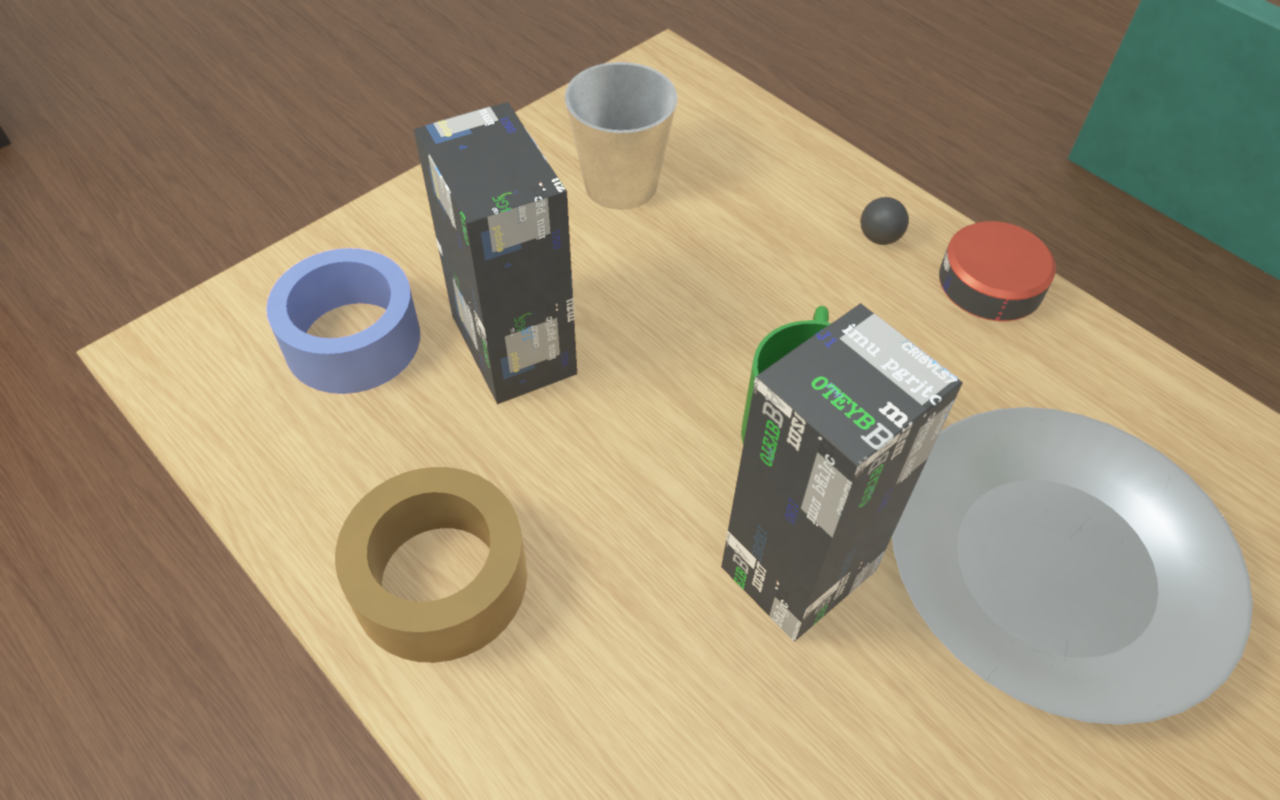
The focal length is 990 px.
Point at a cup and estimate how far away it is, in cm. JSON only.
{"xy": [621, 154], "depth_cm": 80.3}
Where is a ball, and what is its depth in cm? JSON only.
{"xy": [884, 220], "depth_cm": 81.4}
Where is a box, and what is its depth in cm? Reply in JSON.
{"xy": [831, 465], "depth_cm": 48.2}
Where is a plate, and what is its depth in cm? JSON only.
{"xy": [1074, 567], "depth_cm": 66.4}
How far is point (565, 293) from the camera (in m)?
0.679
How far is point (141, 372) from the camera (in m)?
0.752
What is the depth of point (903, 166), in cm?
184.9
